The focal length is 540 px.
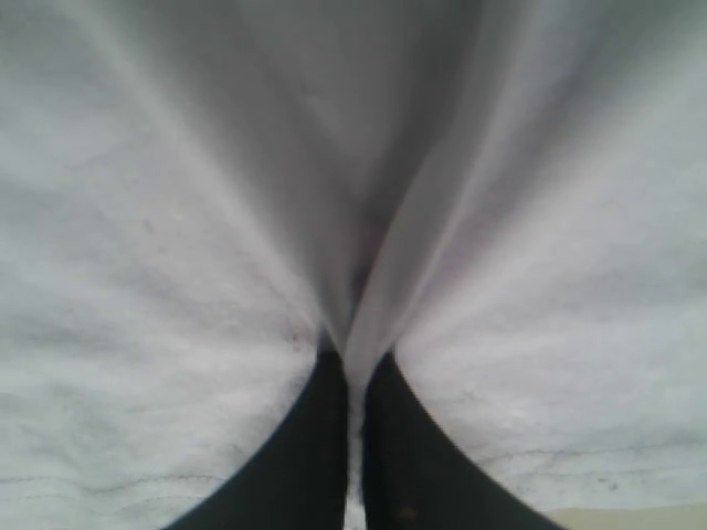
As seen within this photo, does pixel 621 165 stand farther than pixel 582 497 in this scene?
No

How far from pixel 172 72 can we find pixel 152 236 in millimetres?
32

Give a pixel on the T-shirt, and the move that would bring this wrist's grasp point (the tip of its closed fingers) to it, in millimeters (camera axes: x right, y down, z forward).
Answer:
(166, 221), offset (-35, -38, -22)

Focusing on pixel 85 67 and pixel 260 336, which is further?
pixel 260 336

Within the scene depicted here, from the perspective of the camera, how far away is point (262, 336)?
11.4 centimetres

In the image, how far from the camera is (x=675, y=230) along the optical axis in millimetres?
101

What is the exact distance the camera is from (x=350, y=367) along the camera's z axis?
0.108 m

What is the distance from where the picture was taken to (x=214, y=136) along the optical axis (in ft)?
0.285

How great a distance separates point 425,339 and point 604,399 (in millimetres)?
47

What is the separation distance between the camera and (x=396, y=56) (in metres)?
0.081

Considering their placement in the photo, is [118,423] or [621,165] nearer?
[621,165]

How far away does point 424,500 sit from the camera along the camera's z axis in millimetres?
66

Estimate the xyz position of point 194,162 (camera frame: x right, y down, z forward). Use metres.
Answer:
(-0.026, -0.013, 0.090)

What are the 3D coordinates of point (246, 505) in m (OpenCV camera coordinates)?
(-0.012, 0.031, 0.065)

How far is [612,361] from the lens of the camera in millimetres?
119

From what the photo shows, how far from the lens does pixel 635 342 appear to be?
0.116m

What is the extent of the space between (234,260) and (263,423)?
48 millimetres

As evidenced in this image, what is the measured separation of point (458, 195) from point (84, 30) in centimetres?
6.2
